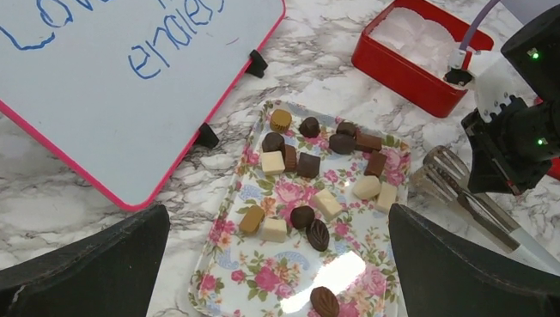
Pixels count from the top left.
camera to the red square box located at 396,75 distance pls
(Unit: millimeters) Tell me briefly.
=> 572mm from the camera.
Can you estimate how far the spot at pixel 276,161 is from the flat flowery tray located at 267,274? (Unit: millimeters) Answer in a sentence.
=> I get 135mm.
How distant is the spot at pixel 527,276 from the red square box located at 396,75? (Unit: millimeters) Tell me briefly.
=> Approximately 537mm.
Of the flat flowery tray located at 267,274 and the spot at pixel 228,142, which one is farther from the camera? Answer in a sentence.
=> It would be the spot at pixel 228,142.
